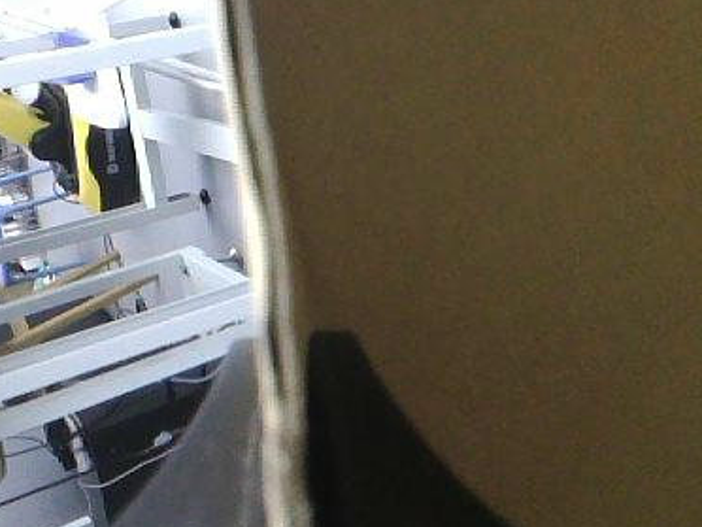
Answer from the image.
- foreground pick, the spot at pixel (76, 405) vs the spot at pixel (133, 21): The spot at pixel (76, 405).
- depth to the spot at pixel (216, 214): 3.17m.
- depth reading for the spot at pixel (99, 289): 3.34m.
